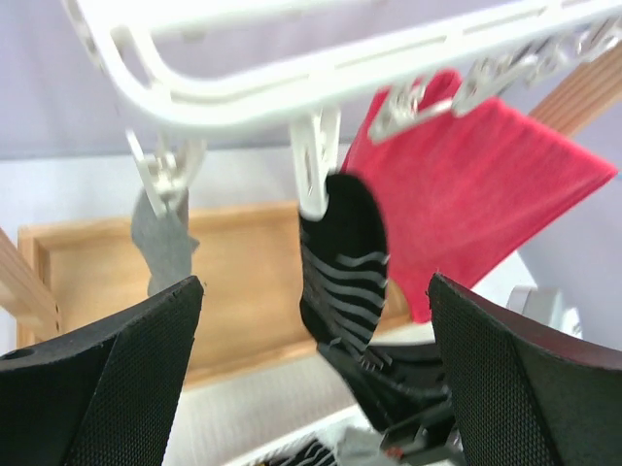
The spot at pixel 594,267 sits deeper in the scene than the spot at pixel 350,294, by forty-nine centimetres.
The distance between the lens and the spot at pixel 194,272 is fifty-five centimetres.
In this image, the depth of the spot at pixel 250,139 is roughly seventy-two centimetres.
In the real scene, the spot at pixel 101,91 and the spot at pixel 194,272 are separated by twenty-eight centimetres, point to point.
The distance from the camera to the spot at pixel 101,91 is fifty-three centimetres.
